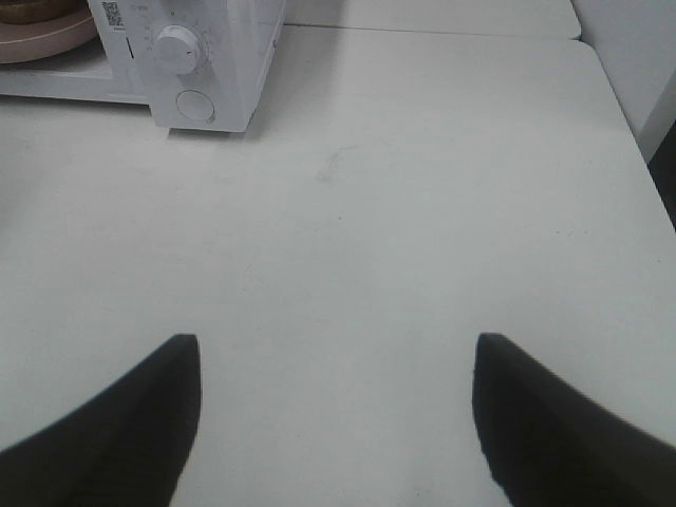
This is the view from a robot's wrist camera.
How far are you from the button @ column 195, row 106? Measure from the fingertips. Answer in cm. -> That's about 43.3 centimetres.
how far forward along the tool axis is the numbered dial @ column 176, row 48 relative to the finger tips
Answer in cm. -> Estimated 36.7 centimetres.
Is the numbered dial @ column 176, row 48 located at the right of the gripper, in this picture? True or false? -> false
